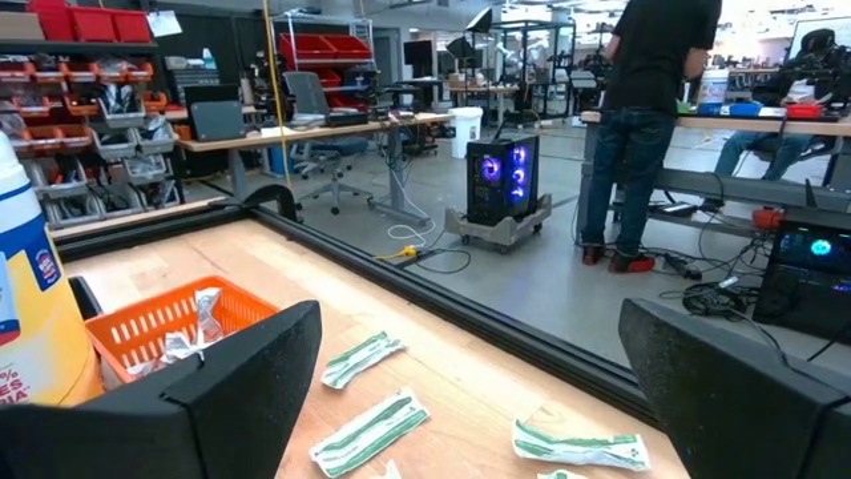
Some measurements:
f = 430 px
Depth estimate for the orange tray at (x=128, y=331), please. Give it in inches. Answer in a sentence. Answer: The orange tray at (x=128, y=331) lies at roughly 14.1 inches from the camera.
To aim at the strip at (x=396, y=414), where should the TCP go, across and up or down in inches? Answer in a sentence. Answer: Aligning the claw with the strip at (x=396, y=414) in the gripper's own frame takes 1.3 inches to the left and 7.2 inches down.
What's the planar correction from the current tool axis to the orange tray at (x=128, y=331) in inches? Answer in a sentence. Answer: In its own frame, the gripper should go toward the orange tray at (x=128, y=331) by 10.4 inches to the left and 5.6 inches down.
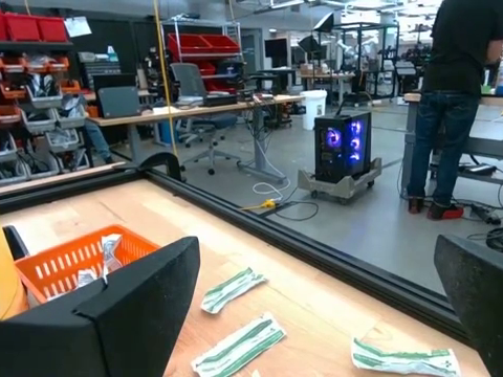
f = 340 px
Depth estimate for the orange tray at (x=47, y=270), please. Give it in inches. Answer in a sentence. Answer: The orange tray at (x=47, y=270) lies at roughly 14.1 inches from the camera.
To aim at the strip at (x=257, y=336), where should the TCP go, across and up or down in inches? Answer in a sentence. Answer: Aligning the claw with the strip at (x=257, y=336) in the gripper's own frame takes 1.4 inches to the left and 7.5 inches down.
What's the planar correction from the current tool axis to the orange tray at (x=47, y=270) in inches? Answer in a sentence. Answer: In its own frame, the gripper should go toward the orange tray at (x=47, y=270) by 10.4 inches to the left and 6.0 inches down.
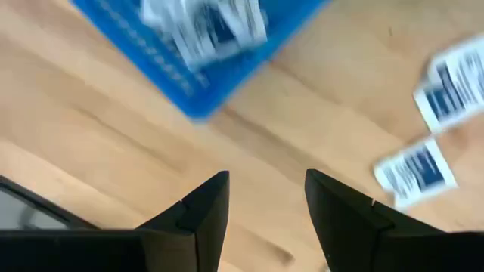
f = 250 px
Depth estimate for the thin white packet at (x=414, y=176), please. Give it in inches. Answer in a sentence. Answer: The thin white packet at (x=414, y=176) lies at roughly 7.5 inches from the camera.
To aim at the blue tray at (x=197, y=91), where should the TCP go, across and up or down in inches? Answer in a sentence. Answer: Aligning the claw with the blue tray at (x=197, y=91) in the gripper's own frame takes 1.5 inches to the left and 1.1 inches up.
